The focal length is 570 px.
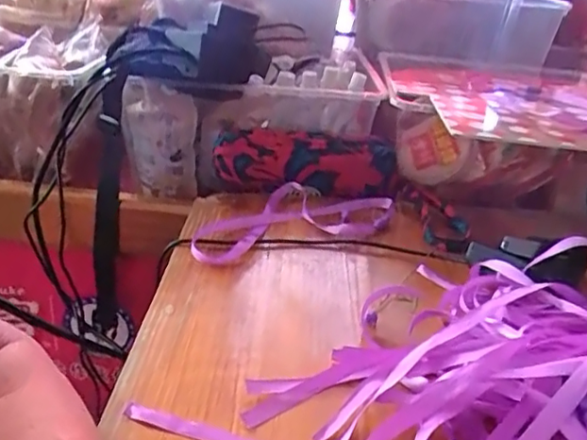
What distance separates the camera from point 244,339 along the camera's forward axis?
1.216 ft

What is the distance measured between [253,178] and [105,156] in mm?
160

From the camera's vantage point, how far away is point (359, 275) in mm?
447

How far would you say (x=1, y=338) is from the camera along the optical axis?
278 millimetres

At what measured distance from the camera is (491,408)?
0.30m

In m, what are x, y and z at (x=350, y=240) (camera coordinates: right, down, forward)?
(0.049, 0.017, 0.488)

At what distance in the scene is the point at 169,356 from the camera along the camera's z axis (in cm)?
35.7

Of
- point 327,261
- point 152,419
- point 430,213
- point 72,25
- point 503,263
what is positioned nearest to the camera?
point 152,419

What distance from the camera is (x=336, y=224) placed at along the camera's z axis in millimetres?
511

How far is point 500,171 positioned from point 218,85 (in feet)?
1.05

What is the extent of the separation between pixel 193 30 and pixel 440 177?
11.83 inches

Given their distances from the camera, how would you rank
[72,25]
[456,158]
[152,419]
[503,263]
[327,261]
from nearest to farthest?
[152,419]
[503,263]
[327,261]
[456,158]
[72,25]

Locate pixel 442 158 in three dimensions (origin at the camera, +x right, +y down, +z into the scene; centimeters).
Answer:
(16.7, -7.0, 64.7)

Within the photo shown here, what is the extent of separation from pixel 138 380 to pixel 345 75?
0.43 meters

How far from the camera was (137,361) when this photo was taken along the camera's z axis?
1.174 ft

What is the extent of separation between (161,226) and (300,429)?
388 millimetres

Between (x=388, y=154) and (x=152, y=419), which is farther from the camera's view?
(x=388, y=154)

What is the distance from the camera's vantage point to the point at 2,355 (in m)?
0.27

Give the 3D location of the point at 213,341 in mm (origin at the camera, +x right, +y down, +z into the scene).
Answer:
(-51, 78, 369)

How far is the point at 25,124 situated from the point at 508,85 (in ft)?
1.76

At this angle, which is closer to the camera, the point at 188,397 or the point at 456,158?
the point at 188,397

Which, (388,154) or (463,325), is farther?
(388,154)

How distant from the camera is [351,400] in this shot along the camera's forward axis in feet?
1.02
